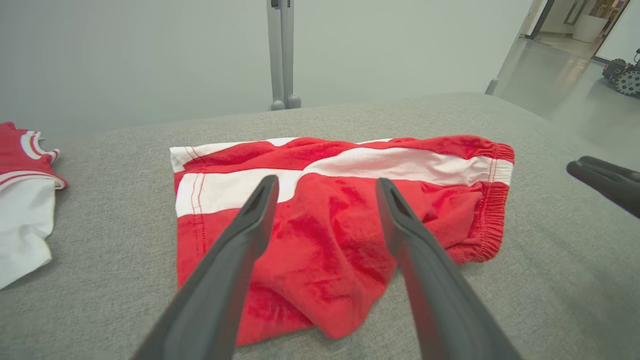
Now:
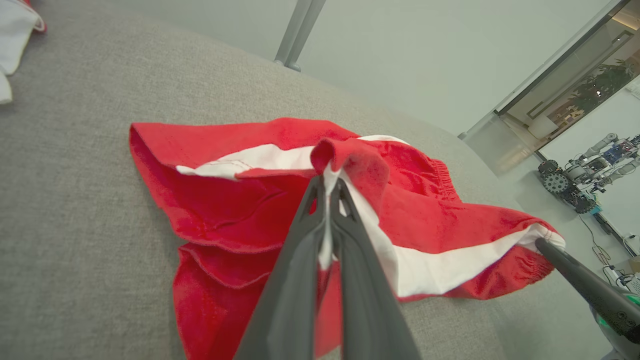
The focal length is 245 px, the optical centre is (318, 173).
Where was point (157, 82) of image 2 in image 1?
[158, 187]
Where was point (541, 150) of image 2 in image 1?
[598, 53]
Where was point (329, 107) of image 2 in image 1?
[321, 133]
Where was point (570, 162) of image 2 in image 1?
[638, 52]
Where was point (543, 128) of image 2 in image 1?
[590, 29]
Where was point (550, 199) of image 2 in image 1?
[632, 102]
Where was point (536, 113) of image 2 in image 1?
[575, 17]
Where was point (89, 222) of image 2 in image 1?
[127, 338]
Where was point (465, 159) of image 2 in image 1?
[493, 116]
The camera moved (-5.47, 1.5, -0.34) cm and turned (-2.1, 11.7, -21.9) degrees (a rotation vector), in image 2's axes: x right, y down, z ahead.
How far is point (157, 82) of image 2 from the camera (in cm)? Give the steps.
In image 1: (158, 187)
Lens distortion: small
Corrected for the turn = (158, 187) rotated by (2.1, -11.7, 21.9) degrees = (85, 98)
Parallax in x = 85 - 157 = -72 px
Pixels from centre = 85 - 318 = -233 px
Depth = (focal length · move right - pixels from centre · move ahead) / parallax = (245 · (-5.47) - (-233) · (-0.34)) / (-72) = (-1340.15 - 79.22) / (-72) = -1419.37 / (-72) = 19.7 cm
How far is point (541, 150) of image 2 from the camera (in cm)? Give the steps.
In image 1: (598, 53)
Lens distortion: too large to triangulate
Estimated depth ≈ 337.7 cm
